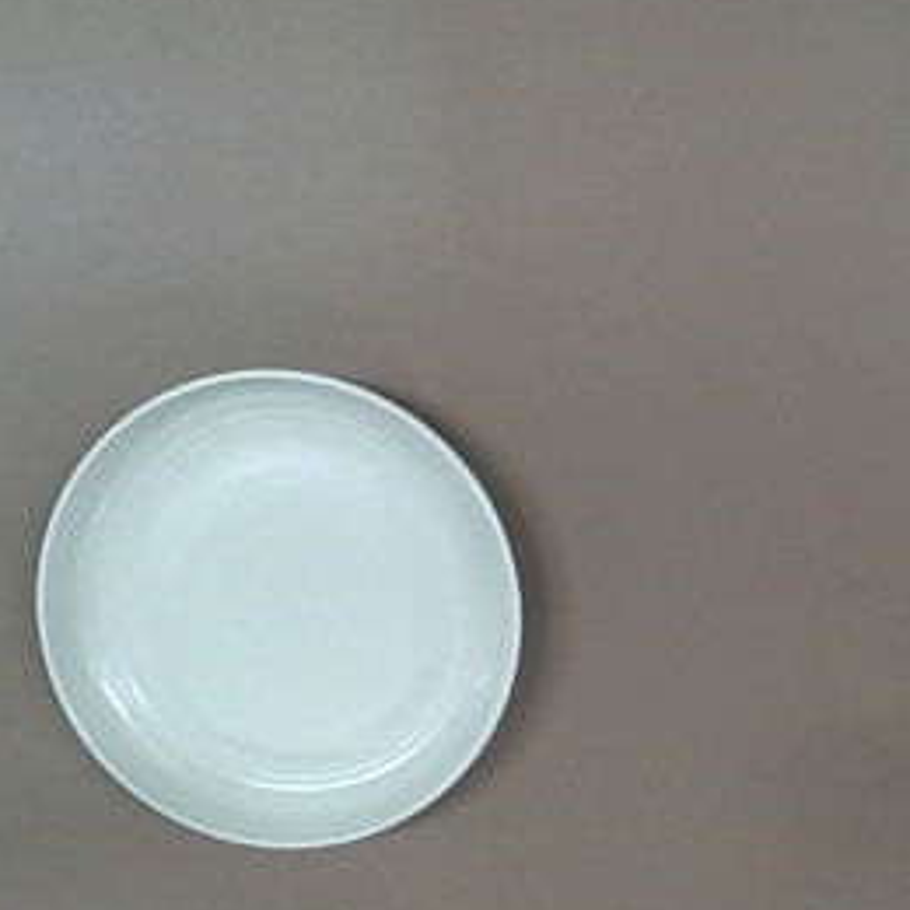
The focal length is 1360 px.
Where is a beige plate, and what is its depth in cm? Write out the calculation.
Position in the image: (278, 607)
Edges: (36, 610), (523, 610)
Apparent span = 523 - 36 = 487 px
Physical span: about 19.9 cm
Distance from the camera = focal length * physical span / apparent span = 1360 * 19.9 / 487 = 55.6 cm
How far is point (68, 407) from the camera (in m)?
0.56
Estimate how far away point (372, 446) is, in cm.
54.8
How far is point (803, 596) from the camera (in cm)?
56.0
